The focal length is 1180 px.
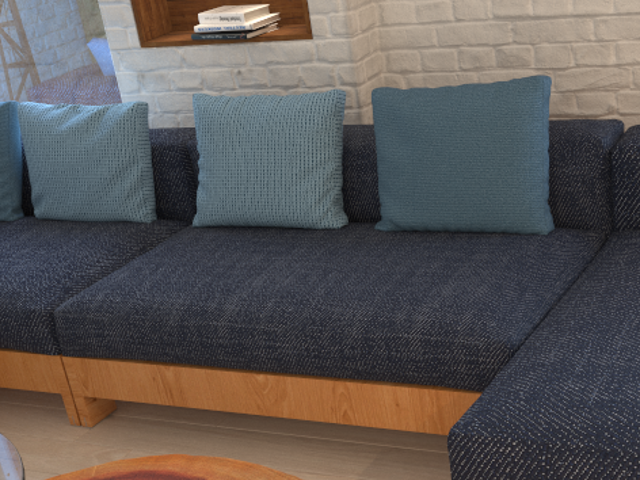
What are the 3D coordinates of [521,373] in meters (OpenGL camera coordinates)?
(0.44, -0.29, -2.56)

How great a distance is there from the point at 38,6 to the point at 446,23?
1.73m

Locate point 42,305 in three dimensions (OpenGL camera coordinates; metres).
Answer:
(-0.80, -0.20, -3.53)

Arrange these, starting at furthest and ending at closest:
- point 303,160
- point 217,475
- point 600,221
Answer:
point 303,160 → point 600,221 → point 217,475

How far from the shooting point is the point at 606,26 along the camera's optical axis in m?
3.69

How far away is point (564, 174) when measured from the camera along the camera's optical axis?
3401mm

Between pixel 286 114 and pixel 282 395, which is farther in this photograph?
pixel 286 114

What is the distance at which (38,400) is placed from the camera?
12.7 ft

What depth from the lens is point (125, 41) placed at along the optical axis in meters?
4.36

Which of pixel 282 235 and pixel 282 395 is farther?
pixel 282 235

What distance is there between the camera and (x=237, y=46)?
414cm

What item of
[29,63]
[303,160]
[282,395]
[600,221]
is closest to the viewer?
[282,395]

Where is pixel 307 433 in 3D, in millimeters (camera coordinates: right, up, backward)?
(-40, -543, -3341)

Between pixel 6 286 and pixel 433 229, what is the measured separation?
50.7 inches

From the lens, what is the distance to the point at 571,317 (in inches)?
110

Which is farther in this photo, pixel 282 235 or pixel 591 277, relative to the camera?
pixel 282 235

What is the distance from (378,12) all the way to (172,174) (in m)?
0.85

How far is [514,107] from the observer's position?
3.32 meters

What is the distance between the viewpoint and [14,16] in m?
4.92

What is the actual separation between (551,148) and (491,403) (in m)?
1.17

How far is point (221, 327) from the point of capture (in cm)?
320

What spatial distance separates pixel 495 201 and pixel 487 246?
0.45 ft

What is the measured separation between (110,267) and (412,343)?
4.07 feet
